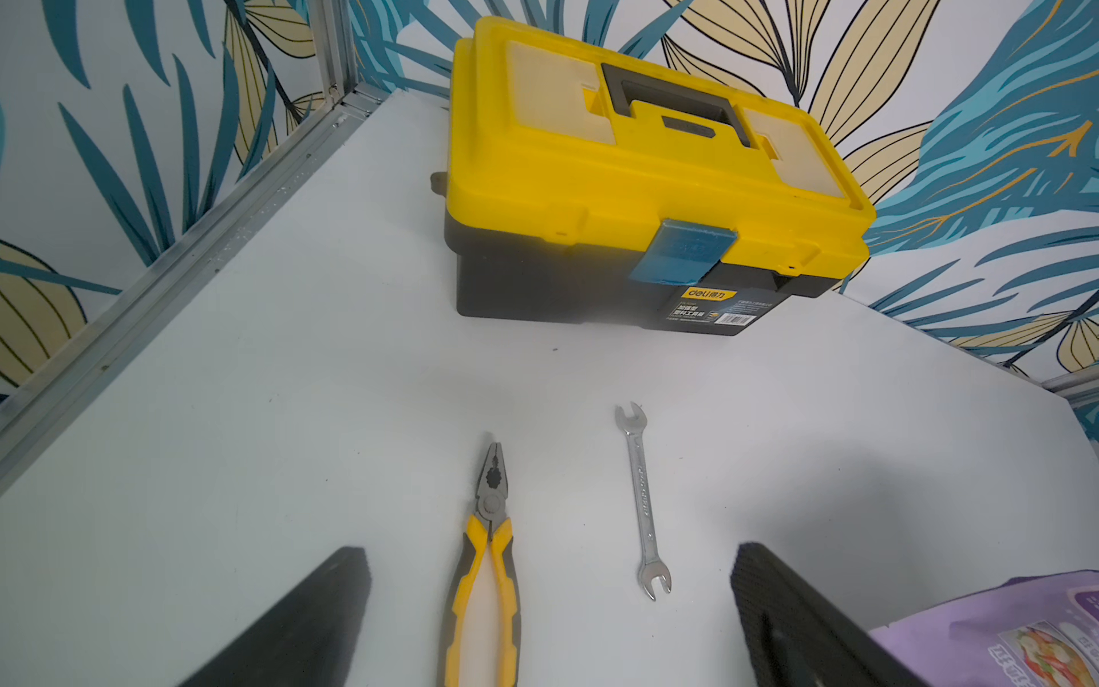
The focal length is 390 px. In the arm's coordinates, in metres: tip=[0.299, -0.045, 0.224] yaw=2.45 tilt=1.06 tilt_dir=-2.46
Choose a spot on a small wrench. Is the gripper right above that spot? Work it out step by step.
Small wrench: pixel (631, 425)
Going straight down, the gripper lands at: (450, 582)
Offset right in the image ≈ 0.152 m
Offset up in the image ≈ 0.121 m
Image right, in the arm's axes = (cos(yaw), sin(yaw)) = (cos(2.45), sin(2.45)) = (-0.770, 0.638)
Image up, in the arm's axes = (-sin(yaw), cos(yaw)) = (-0.638, -0.770)
Move = offset right · image right + offset up · image up = 0.152 · (-0.770, 0.638) + 0.121 · (-0.638, -0.770) = (-0.194, 0.004) m
Goal = tip + move = (0.299, -0.045) + (-0.194, 0.004) = (0.105, -0.041) m
Length of the move = √((-0.194)² + 0.004²) = 0.194 m
Lined up (within 0.02 m)? 0.194 ≥ 0.02, so no
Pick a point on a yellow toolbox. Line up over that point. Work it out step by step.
Yellow toolbox: pixel (654, 198)
Going straight down, the gripper lands at: (450, 582)
Offset right in the image ≈ 0.090 m
Offset up in the image ≈ 0.208 m
Image right, in the arm's axes = (cos(yaw), sin(yaw)) = (cos(2.45), sin(2.45)) = (-0.770, 0.638)
Image up, in the arm's axes = (-sin(yaw), cos(yaw)) = (-0.638, -0.770)
Move = offset right · image right + offset up · image up = 0.090 · (-0.770, 0.638) + 0.208 · (-0.638, -0.770) = (-0.202, -0.103) m
Goal = tip + move = (0.299, -0.045) + (-0.202, -0.103) = (0.097, -0.148) m
Length of the move = √((-0.202)² + (-0.103)²) = 0.227 m
Lined up already (within 0.02 m)? 0.227 ≥ 0.02, so no
